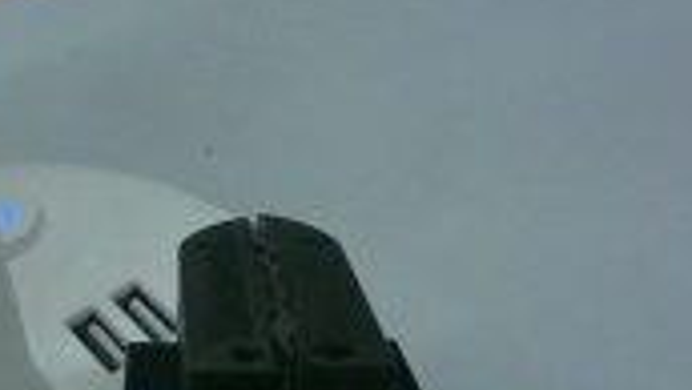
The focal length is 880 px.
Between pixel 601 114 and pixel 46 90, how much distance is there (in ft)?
0.462

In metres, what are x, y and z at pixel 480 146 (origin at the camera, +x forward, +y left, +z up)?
(0.222, -0.031, 0.011)

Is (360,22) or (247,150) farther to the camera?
(360,22)

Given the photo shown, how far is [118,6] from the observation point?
25.6 centimetres

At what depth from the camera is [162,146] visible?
0.211m

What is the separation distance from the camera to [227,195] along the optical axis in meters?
0.202

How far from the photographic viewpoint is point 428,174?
21.2 centimetres

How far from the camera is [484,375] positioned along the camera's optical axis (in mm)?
172

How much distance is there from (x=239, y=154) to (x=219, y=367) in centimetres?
14.2

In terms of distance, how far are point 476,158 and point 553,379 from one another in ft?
0.208

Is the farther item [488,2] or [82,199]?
[488,2]

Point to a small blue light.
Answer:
(6, 211)

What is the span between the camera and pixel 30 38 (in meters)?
0.241

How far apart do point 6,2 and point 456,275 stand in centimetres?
15.9

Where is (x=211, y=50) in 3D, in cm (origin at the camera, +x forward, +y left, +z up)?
(24.2, 3.8, 4.0)

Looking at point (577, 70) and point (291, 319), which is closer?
point (291, 319)

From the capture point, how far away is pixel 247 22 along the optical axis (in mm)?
253

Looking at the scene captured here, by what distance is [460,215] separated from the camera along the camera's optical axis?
0.668 ft
